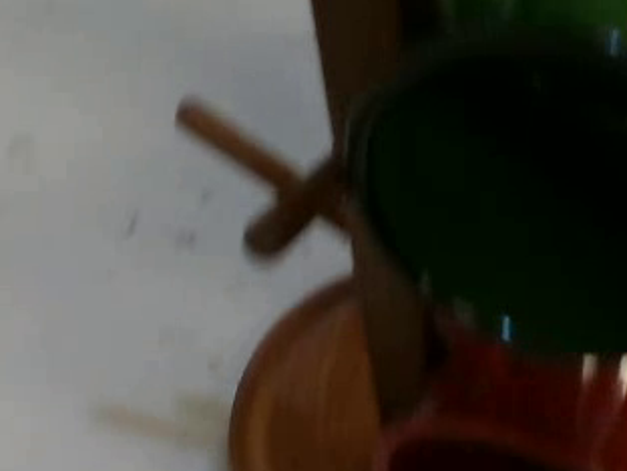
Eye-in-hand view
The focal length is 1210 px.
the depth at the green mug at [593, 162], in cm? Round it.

29cm.

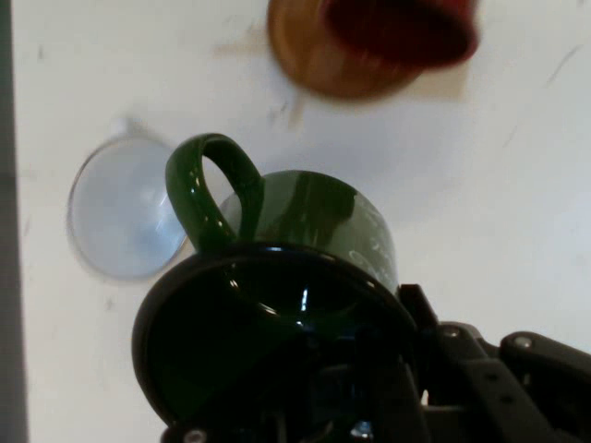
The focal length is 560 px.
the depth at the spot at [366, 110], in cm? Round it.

44cm.

